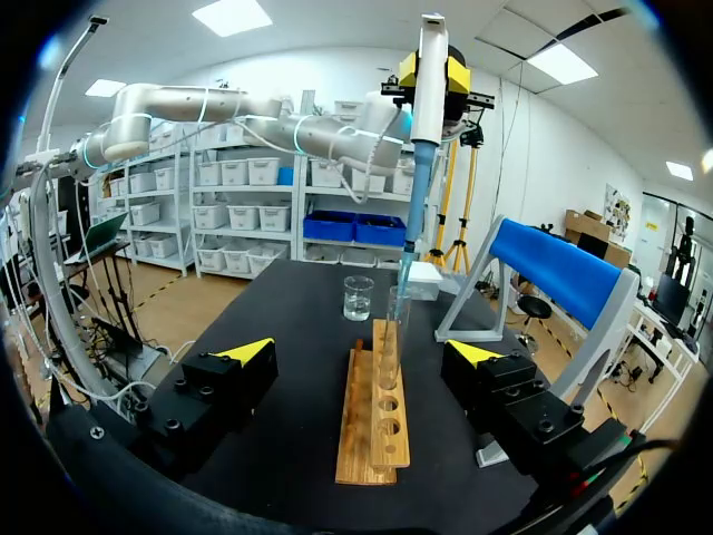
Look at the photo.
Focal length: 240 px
viewer distance to the tube at [396, 323]: 0.21 m.
the rack at [372, 438] camera range: 0.17 m.
the surface at [549, 249] vs the surface at [526, 157] nearer: The surface at [549, 249].
farther-by the surface at [299, 213] vs the surface at [456, 323]: 1.38 m.
Distance (the rack at [372, 438], the tube at [396, 323]): 0.12 m.
the surface at [237, 258] depth value: 1.99 m.
